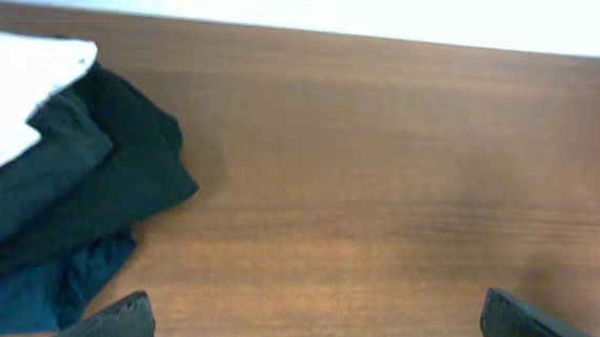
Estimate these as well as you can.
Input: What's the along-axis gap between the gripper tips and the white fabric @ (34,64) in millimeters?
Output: about 244 millimetres
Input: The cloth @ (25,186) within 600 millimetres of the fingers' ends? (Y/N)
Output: Y
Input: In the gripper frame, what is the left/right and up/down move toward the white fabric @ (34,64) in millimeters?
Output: left by 253 millimetres, up by 40 millimetres
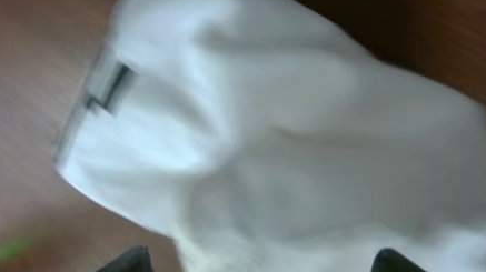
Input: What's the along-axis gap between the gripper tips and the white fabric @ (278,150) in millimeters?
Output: about 56 millimetres
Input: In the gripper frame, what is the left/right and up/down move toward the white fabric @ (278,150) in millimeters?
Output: right by 7 millimetres, up by 5 millimetres
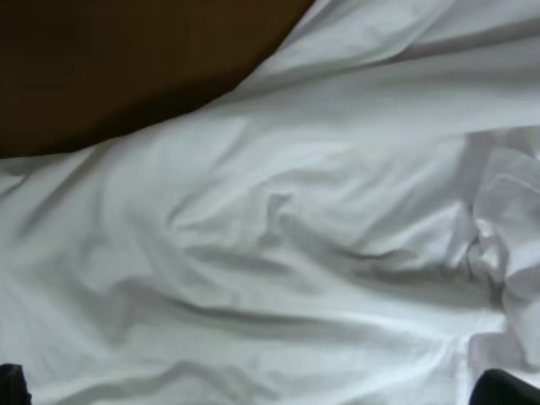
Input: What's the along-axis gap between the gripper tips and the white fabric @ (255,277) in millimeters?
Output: about 229 millimetres
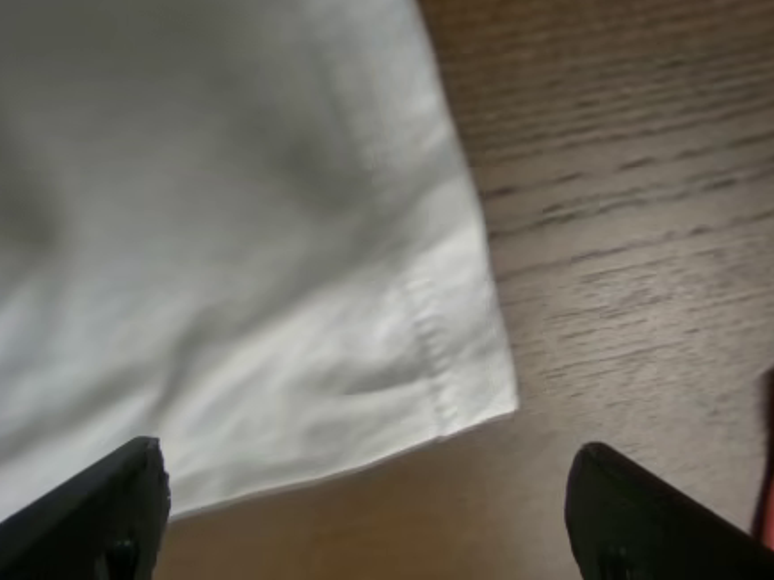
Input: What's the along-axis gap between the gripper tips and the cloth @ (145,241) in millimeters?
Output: about 41 millimetres
